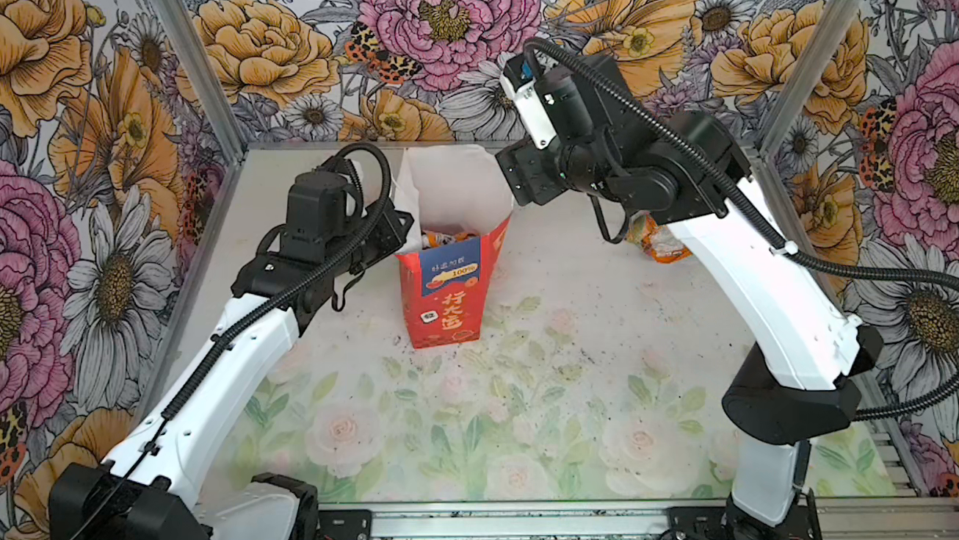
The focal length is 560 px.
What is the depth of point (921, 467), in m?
0.854
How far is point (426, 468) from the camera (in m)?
0.816
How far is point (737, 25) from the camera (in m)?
1.056
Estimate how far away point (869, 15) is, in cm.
96.2
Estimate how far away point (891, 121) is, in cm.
90.9
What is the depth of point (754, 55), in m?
1.108
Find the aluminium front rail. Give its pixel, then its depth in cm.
(612, 535), 77.0 cm
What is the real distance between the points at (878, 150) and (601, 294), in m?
0.526
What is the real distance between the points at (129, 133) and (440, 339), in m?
0.602
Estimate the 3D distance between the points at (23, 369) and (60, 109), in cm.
33.7
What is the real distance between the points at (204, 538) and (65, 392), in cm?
48.3
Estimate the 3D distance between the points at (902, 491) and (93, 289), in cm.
122.6
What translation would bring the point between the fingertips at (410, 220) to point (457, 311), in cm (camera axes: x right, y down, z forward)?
6.4, 14.1, 5.4
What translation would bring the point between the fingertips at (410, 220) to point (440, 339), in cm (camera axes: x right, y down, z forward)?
3.5, 19.6, 9.8
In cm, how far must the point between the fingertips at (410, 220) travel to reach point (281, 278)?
26.8
